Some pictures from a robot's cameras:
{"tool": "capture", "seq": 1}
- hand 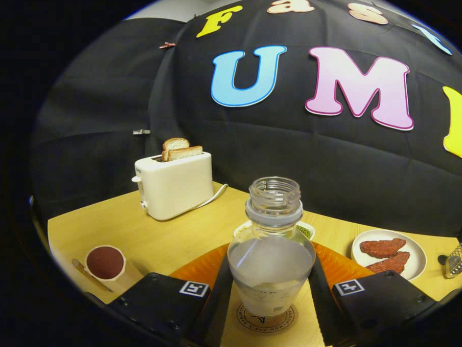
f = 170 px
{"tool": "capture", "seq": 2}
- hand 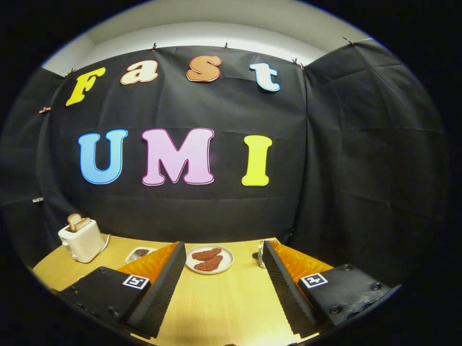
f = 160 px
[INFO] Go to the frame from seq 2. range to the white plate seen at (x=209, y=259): 55 cm.
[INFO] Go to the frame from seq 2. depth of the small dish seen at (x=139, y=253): 51 cm.
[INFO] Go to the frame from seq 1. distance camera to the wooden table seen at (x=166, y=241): 33 cm.
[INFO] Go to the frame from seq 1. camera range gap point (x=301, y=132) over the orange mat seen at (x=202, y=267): 37 cm.
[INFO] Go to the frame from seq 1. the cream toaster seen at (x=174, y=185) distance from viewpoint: 42 cm.
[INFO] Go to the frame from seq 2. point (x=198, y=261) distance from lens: 53 cm.
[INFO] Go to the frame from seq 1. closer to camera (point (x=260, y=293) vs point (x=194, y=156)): Point (x=260, y=293).
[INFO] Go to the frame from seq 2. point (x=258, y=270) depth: 49 cm.
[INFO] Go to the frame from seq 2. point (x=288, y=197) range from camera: 88 cm.
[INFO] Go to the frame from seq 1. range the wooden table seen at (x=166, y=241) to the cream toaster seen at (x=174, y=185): 16 cm.
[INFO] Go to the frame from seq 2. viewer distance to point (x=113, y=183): 64 cm.
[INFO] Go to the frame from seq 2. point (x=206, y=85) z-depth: 74 cm.
